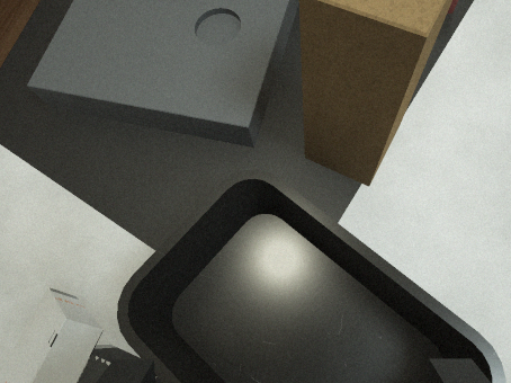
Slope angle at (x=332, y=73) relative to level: 90°
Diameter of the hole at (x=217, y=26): 3 cm
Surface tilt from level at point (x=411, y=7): 0°
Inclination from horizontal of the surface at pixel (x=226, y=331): 0°
